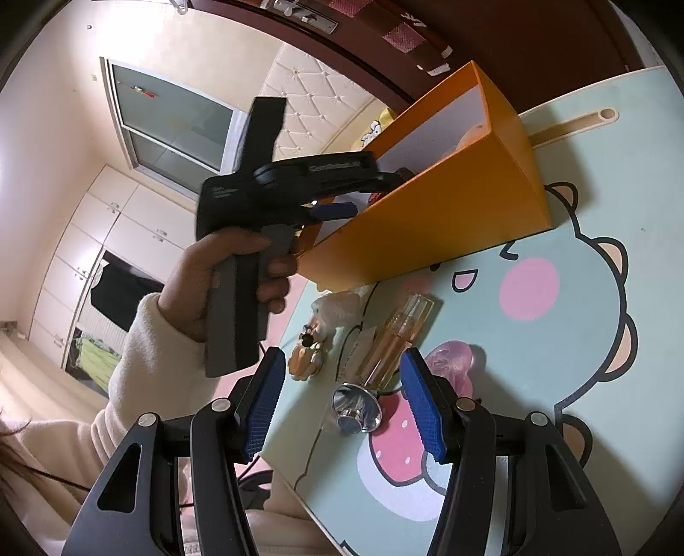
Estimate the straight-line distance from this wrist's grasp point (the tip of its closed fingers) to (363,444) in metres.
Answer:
0.072

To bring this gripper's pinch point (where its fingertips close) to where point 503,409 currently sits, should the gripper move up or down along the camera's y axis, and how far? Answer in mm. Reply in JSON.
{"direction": "down", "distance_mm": 18}

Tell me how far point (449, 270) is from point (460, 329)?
45 millimetres

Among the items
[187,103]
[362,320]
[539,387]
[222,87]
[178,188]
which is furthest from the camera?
[178,188]

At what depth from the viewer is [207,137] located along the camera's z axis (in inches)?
43.11

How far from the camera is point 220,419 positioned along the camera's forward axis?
0.213ft

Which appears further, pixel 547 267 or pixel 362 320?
pixel 362 320

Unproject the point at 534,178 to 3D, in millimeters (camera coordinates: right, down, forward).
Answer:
(104, -57, 104)

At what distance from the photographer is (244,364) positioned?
163mm

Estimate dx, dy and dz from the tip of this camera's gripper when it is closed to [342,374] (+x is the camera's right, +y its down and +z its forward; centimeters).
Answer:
(0.1, 2.7, 5.2)

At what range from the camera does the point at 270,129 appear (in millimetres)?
155

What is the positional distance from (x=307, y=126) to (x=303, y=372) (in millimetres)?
888

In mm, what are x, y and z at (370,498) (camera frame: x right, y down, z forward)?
(18, 126, 119)

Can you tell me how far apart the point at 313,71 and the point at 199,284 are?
2.572ft

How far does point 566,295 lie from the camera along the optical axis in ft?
0.283

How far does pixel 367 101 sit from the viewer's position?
0.655 m

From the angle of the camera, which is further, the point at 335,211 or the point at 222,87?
the point at 222,87

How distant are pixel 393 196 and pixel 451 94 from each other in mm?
122

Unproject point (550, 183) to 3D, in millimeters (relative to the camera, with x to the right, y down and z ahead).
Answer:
(127, -62, 112)

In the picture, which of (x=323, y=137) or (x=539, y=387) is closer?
(x=539, y=387)

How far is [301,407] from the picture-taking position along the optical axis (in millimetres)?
243

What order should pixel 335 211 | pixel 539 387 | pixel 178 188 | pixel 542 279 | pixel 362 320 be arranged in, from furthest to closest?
1. pixel 178 188
2. pixel 335 211
3. pixel 362 320
4. pixel 542 279
5. pixel 539 387

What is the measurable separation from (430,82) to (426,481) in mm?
800

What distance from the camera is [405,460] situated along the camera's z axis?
0.118m

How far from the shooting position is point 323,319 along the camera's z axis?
0.749 feet

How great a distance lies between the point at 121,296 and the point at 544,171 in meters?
2.344

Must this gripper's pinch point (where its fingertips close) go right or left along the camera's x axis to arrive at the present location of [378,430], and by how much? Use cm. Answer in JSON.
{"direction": "right", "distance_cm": 2.3}
